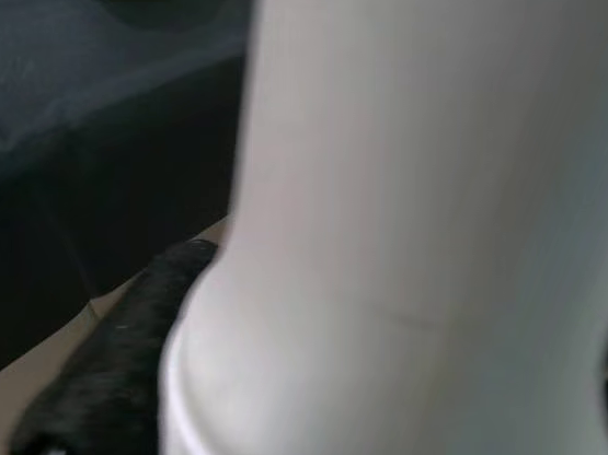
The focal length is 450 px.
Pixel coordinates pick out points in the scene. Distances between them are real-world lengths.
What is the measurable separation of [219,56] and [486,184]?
0.632ft

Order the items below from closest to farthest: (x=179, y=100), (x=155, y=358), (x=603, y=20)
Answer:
(x=603, y=20)
(x=155, y=358)
(x=179, y=100)

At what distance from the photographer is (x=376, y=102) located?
4.4 cm

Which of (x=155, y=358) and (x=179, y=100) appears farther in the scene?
(x=179, y=100)

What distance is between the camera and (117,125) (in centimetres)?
18.8

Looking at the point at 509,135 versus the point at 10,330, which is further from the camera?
the point at 10,330

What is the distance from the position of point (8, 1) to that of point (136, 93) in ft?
0.233

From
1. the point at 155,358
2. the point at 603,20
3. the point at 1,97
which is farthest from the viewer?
the point at 1,97

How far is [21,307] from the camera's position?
208 millimetres

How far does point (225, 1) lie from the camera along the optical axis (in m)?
0.227

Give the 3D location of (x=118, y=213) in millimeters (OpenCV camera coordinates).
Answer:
(-92, -7, 221)

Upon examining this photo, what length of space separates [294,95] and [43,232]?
0.179 metres

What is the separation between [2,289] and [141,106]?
99 millimetres

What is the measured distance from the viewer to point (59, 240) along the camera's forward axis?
0.201m

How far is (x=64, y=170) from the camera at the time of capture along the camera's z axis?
7.12 inches

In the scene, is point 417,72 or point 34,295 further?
point 34,295

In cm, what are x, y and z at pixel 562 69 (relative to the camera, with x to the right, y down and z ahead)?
(2.4, -1.5, 4.0)

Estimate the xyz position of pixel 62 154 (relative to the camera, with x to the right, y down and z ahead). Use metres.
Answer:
(-0.096, -0.029, 0.176)

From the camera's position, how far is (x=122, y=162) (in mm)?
201

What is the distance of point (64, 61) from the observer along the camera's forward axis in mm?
180

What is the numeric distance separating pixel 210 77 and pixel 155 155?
47 millimetres

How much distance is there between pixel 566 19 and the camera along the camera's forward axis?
3.9 cm
